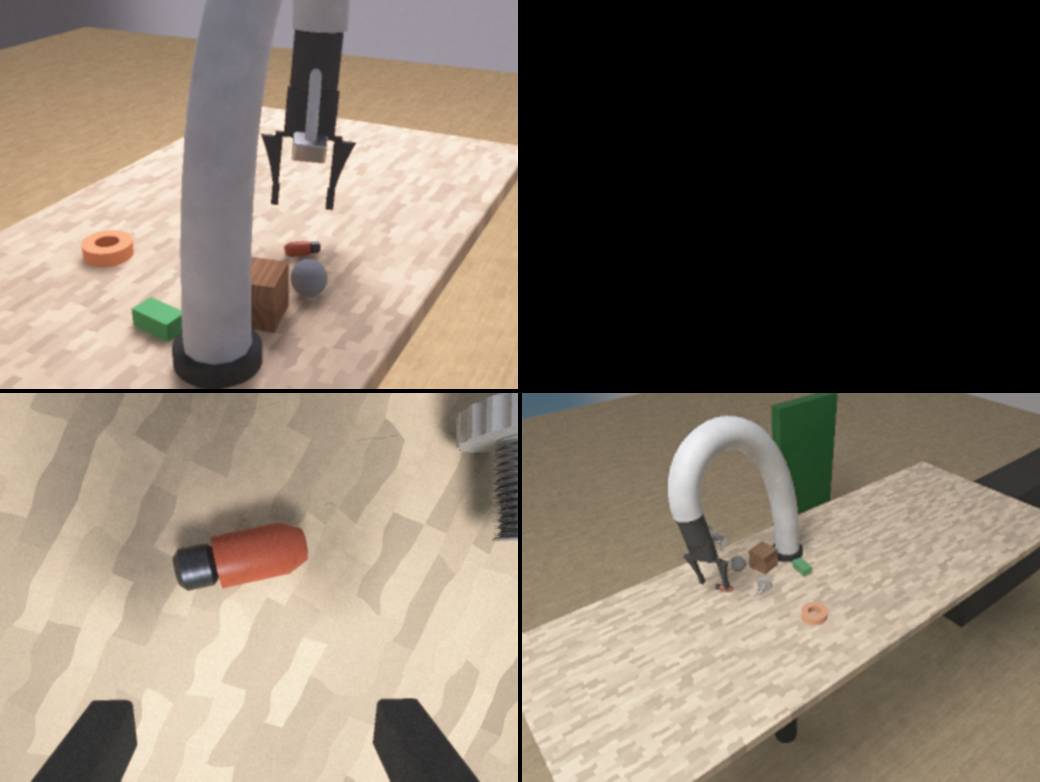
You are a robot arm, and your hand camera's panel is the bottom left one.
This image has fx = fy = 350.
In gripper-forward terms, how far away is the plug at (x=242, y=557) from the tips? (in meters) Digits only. 0.037
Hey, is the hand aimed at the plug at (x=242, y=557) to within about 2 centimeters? nope
